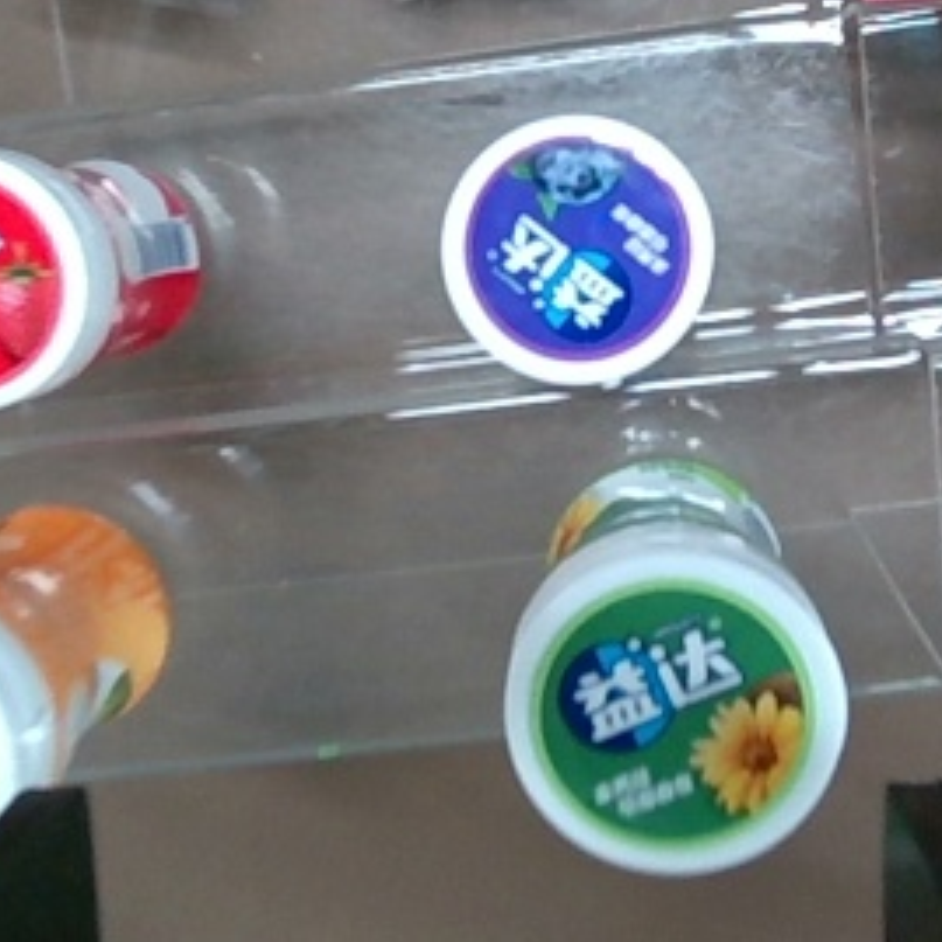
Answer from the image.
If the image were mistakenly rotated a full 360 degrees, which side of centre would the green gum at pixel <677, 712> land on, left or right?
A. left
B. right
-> B
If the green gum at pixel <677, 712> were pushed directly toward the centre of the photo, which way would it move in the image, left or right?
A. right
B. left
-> B
